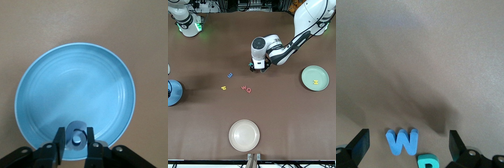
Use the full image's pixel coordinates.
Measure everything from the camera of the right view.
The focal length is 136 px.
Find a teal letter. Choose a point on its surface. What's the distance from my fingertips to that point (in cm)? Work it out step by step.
Where the fingertips would meet: at (409, 136), depth ≈ 16.4 cm
Teal letter: at (428, 162), depth ≈ 16.0 cm
Ahead = object depth - fingertip depth = 16.0 - 16.4 = -0.4 cm
Right of the fingertips ≈ 2.2 cm
Down from the fingertips ≈ 2.9 cm
Straight-line distance = √(ahead² + right² + down²) = √((-0.4)² + 2.2² + 2.9²) = 3.7 cm
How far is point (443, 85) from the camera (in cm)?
14.5
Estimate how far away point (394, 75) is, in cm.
14.7
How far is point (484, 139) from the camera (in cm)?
15.3
